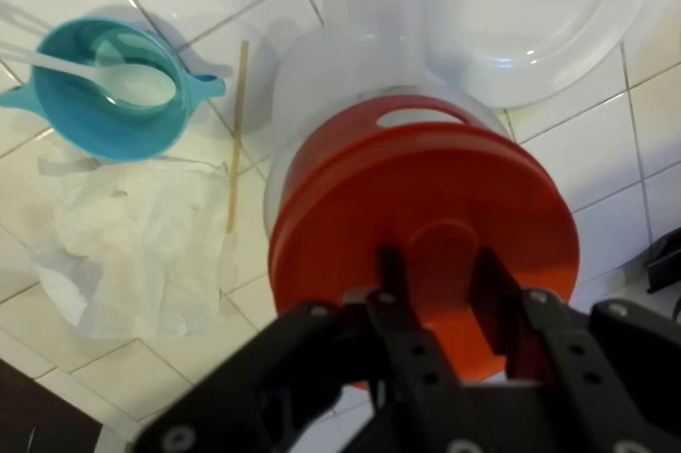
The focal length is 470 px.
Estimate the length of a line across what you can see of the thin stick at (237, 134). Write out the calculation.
Actual size ≈ 18.0 cm
Edge pixels: (229, 233), (245, 40)
Size in the image = sqrt((245 - 229)^2 + (233 - 40)^2) = 194 px
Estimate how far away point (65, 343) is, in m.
0.507
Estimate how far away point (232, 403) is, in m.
0.088
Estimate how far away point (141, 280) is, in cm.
42.5
